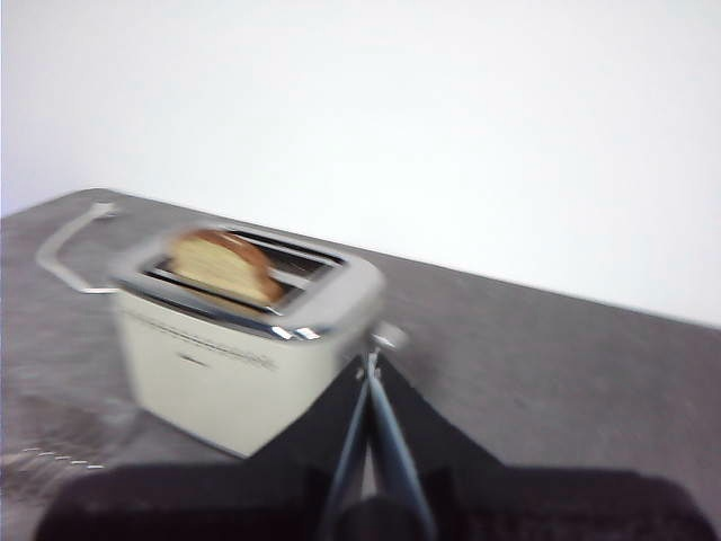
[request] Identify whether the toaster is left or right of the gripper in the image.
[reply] left
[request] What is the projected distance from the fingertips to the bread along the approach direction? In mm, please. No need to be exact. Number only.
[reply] 297
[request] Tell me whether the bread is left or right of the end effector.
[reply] left
